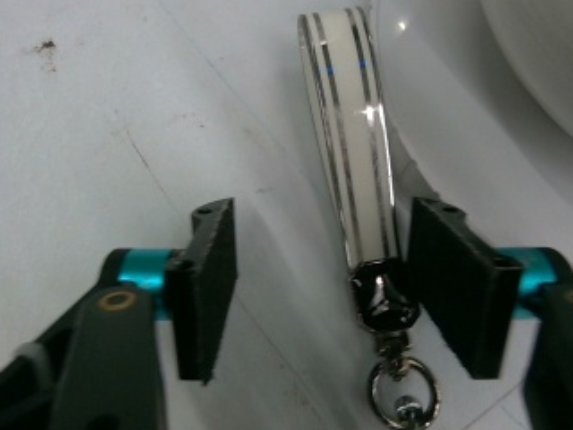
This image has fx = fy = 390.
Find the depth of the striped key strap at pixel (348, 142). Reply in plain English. In this image, the depth of the striped key strap at pixel (348, 142) is roughly 0.100 metres.
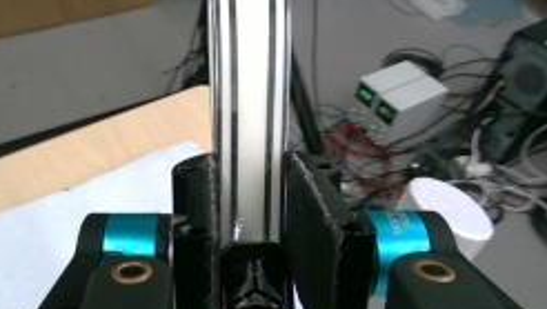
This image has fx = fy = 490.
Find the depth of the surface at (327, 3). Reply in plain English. In this image, the depth of the surface at (327, 3) is roughly 2.124 metres.
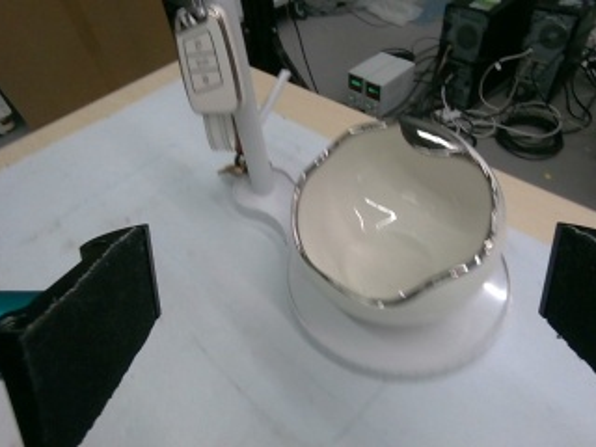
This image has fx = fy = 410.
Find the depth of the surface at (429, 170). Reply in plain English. In this image, the depth of the surface at (429, 170) is roughly 0.265 metres.
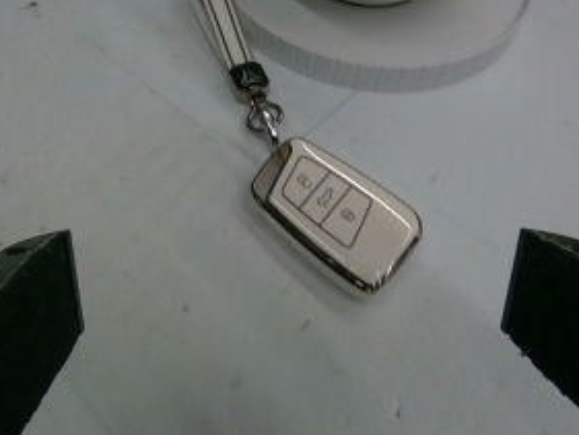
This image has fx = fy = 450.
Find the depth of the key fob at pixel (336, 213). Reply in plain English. In this image, the depth of the key fob at pixel (336, 213) is roughly 0.169 metres.
